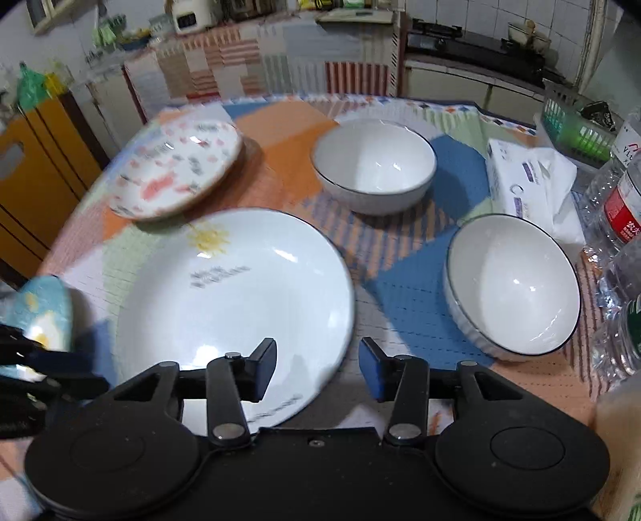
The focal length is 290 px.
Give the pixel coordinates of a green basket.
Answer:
(577, 124)

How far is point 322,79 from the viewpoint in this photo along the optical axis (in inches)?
40.37

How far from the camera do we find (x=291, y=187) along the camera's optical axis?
32.8 centimetres

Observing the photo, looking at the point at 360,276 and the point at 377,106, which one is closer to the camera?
the point at 360,276

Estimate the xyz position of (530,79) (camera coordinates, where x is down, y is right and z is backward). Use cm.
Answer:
(-79.1, 85.1, -75.0)

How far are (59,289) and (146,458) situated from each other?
0.361m

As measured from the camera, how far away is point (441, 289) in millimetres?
245

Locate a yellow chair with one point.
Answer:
[36,172]

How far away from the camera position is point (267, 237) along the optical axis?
0.849ft

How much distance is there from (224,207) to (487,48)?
1.221 m

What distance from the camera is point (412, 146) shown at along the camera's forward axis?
0.275 metres

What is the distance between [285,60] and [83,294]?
1.144 metres

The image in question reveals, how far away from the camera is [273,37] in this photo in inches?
34.70

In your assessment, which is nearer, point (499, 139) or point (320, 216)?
point (320, 216)

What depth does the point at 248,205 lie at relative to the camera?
12.68 inches

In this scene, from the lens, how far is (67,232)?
14.01 inches

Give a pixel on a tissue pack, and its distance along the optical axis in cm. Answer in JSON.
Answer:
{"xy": [529, 180], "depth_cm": 22.7}

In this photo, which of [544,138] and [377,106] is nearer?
[544,138]

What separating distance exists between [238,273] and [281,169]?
16.4 cm

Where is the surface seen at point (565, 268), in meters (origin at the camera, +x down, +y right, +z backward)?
(-0.008, 0.201, -0.178)
